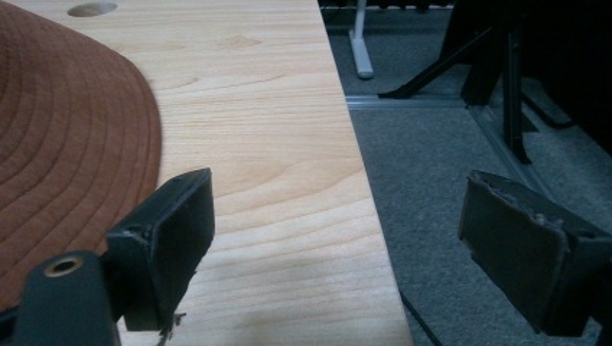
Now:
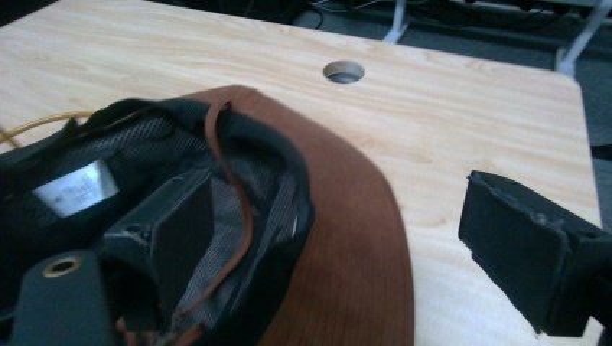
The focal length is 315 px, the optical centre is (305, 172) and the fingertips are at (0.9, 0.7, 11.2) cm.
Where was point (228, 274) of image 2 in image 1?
out of view
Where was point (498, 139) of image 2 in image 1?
[249, 22]
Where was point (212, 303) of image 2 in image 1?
out of view
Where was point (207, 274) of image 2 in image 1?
out of view
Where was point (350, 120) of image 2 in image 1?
[97, 38]
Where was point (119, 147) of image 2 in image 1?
out of view
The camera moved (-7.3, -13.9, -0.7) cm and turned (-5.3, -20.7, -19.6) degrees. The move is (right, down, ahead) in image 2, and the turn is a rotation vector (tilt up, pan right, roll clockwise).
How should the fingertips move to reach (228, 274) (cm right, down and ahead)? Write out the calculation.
Match in image 1: out of view, so can't triangulate
Estimated depth ≈ 21.3 cm
Right of the camera = (x - centre x) · depth / focal length = (228 - 305) · 21.3 / 315 = -5.2 cm
Down from the camera = (y - centre y) · depth / focal length = (274 - 172) · 21.3 / 315 = 6.9 cm
From the fingertips = (right, down, depth) - fingertips = (-5.2, 6.9, 21.3) - (0.9, 0.7, 11.2) = (-6.1, 6.2, 10.1) cm
Would the fingertips close on that exact spot? no
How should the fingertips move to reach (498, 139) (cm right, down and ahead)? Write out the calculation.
Match in image 1: (249, 22)
Lens distortion: small
Without the rotation = (249, 22) rotated by (5.3, 20.7, 19.6) degrees = (426, -12)
Disparity in y = -12 - 139 = -151 px
Pixels from centre = -12 - 172 = -184 px
Depth = (focal length · move down - pixels from centre · move ahead) / disparity = (315 · (-13.9) - (-184) · (-0.7)) / (-151) = (-4378.5 - 128.8) / (-151) = -4507.3 / (-151) = 29.8 cm
Right of the camera ≈ 18.4 cm
Down from the camera ≈ -3.2 cm
From the fingertips = (right, down, depth) - fingertips = (18.4, -3.2, 29.8) - (0.9, 0.7, 11.2) = (17.5, -3.9, 18.6) cm
Would the fingertips close on that exact spot? no
